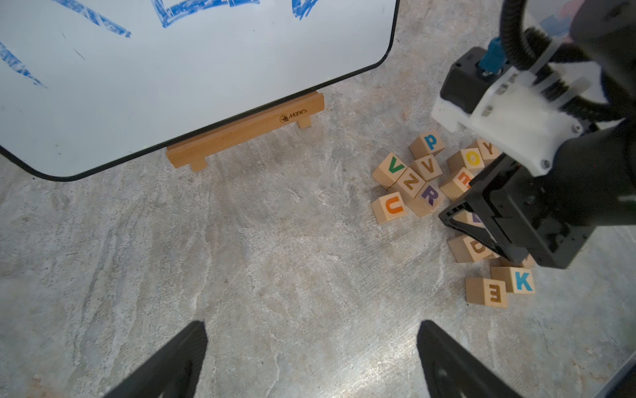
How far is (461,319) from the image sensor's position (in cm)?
28.5

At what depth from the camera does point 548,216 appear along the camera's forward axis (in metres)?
0.153

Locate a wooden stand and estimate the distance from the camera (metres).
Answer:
(246, 135), 0.263 metres

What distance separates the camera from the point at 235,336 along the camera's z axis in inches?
9.91

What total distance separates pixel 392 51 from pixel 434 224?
0.287 meters

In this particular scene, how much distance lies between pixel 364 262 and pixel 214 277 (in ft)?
0.611

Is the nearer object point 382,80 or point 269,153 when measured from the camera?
point 269,153

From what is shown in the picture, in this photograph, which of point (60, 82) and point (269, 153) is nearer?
point (60, 82)

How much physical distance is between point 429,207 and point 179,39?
0.316 meters

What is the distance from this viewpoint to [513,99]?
147 mm

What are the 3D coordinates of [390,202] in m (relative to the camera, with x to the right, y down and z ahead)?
(0.098, 0.000, 0.283)

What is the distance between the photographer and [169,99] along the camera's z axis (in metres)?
0.221

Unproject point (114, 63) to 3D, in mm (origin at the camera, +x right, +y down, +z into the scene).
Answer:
(-166, -110, 186)

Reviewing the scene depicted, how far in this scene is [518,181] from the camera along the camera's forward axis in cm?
15.3

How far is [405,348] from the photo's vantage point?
26.8cm

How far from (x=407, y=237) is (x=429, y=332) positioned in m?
0.235

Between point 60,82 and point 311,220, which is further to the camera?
point 311,220

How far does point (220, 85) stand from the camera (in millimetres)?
234
